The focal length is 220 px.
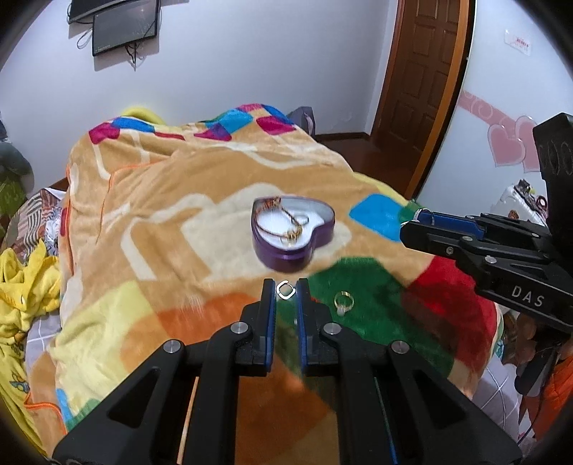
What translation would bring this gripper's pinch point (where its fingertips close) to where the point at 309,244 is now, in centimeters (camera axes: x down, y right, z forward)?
(-2.1, 2.3, 9.3)

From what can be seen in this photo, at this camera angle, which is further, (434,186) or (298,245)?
(434,186)

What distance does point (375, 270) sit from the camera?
222 millimetres

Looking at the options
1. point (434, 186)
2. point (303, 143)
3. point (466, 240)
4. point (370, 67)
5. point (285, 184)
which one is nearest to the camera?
point (466, 240)

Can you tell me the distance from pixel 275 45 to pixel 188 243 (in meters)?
1.53

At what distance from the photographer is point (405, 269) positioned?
0.737 feet

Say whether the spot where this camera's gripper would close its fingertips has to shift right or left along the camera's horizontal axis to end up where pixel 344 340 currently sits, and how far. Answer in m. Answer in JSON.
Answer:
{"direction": "right", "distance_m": 0.020}

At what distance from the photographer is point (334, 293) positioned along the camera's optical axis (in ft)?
0.69

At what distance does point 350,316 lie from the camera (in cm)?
19.1

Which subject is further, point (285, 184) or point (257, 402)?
point (285, 184)

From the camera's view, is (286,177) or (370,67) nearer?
(286,177)

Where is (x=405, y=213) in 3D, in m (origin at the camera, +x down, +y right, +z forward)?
(-0.029, 0.193, 0.321)

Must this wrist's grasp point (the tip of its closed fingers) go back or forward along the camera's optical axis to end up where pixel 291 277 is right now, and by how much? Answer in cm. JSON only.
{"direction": "forward", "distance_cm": 9.5}

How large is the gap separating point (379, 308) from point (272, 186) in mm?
230

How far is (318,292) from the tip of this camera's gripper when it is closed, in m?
0.09

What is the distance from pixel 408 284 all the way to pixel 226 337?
21.2 centimetres

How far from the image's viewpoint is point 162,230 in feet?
0.80

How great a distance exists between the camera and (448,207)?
999 millimetres

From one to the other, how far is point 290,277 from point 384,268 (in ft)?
0.34

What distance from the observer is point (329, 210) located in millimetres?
263

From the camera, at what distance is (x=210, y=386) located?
4.9cm

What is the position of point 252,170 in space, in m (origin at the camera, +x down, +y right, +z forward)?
(-0.097, -0.056, 0.342)

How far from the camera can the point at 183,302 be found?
0.569 ft

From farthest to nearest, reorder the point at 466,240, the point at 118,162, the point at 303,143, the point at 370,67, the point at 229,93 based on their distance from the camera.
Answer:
the point at 370,67 > the point at 229,93 > the point at 303,143 > the point at 118,162 > the point at 466,240

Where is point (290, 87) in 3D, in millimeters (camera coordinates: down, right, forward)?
(-1068, 25, 1398)

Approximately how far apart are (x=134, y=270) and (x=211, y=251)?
9.4 cm

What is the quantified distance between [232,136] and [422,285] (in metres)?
0.68
